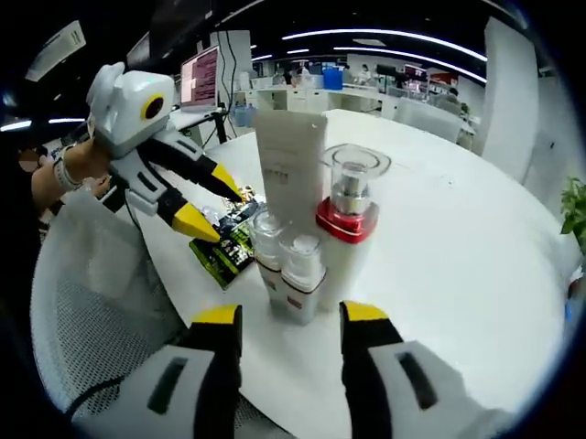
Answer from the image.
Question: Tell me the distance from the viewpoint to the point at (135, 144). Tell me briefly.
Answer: The camera sees the point at (135, 144) at a depth of 126 mm.

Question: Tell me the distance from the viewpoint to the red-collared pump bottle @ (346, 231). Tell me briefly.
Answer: The camera sees the red-collared pump bottle @ (346, 231) at a depth of 112 mm.

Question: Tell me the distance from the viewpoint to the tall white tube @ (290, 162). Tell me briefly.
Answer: The camera sees the tall white tube @ (290, 162) at a depth of 123 mm.

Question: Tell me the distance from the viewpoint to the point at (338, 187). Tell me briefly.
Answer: The camera sees the point at (338, 187) at a depth of 107 mm.

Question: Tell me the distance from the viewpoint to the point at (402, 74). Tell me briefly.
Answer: The camera sees the point at (402, 74) at a depth of 2984 mm.

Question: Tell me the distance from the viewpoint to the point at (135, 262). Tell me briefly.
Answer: The camera sees the point at (135, 262) at a depth of 241 mm.

